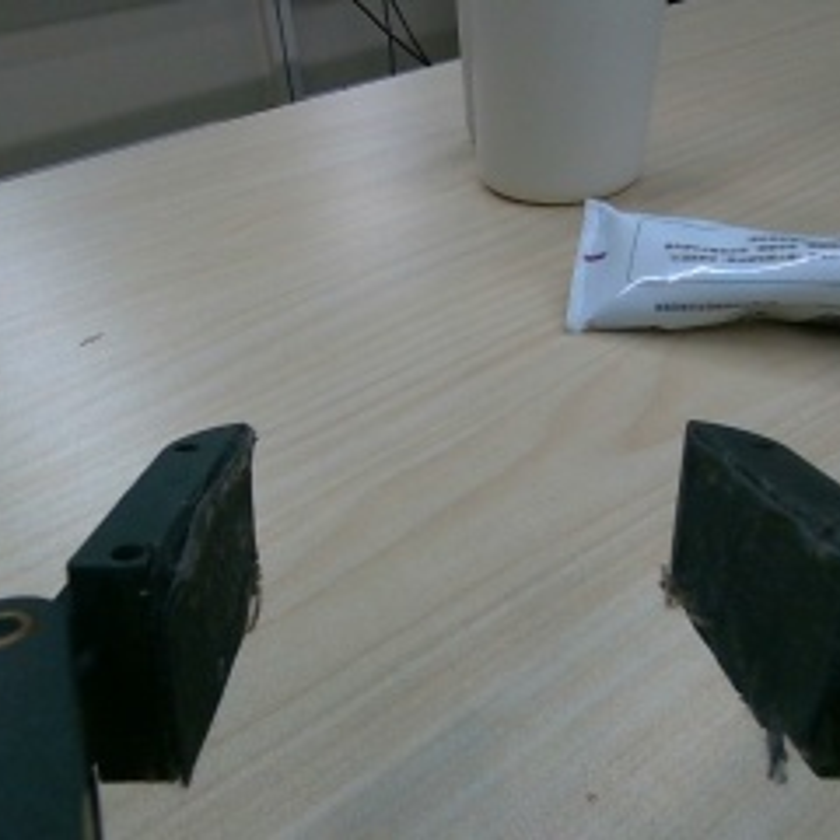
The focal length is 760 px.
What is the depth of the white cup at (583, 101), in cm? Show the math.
Physical span: about 7.0 cm
Opposite edges: (467, 101), (649, 101)
Apparent span = 649 - 467 = 182 px
Distance from the camera = focal length * physical span / apparent span = 760 * 7.0 / 182 = 29.2 cm
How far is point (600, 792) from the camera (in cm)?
12.4
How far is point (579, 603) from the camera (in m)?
0.15
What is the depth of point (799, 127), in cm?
35.2
